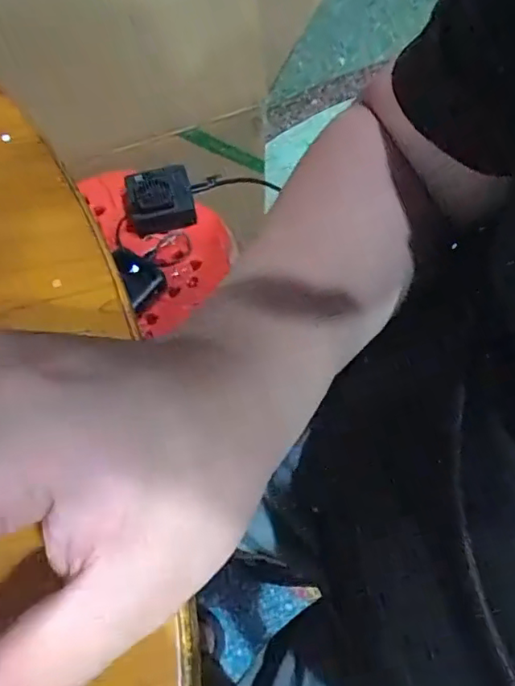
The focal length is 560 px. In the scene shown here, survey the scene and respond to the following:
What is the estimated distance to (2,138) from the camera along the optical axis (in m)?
0.368

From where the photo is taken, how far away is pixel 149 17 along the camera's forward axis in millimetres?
741

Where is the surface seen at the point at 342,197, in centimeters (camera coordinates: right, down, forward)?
(5.1, -8.7, 32.9)

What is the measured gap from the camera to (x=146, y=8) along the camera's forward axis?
0.716m

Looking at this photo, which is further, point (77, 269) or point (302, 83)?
point (302, 83)

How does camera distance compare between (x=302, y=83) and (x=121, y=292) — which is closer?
(x=121, y=292)

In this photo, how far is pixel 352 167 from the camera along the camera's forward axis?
0.334 metres

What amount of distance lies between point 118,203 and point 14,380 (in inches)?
24.13

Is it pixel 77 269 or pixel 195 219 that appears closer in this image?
pixel 77 269

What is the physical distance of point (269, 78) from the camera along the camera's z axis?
3.658 ft

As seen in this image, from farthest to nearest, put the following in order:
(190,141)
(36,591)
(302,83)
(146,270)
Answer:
1. (302,83)
2. (190,141)
3. (146,270)
4. (36,591)

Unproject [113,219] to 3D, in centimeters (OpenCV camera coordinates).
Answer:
(-18.0, -15.5, 69.3)

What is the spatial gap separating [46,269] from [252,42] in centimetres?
79.4

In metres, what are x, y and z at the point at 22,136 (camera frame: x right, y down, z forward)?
(-0.157, -0.138, 0.370)

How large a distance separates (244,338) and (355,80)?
1.451 meters

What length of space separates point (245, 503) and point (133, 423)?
0.051 metres

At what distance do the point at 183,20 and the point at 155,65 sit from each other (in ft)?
0.393

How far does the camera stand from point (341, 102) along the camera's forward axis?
1422mm

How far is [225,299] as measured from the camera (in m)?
0.224

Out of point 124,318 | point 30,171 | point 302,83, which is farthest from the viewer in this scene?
point 302,83

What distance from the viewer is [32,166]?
0.358 metres

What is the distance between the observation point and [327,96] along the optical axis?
1.435m

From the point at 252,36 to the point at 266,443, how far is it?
934mm
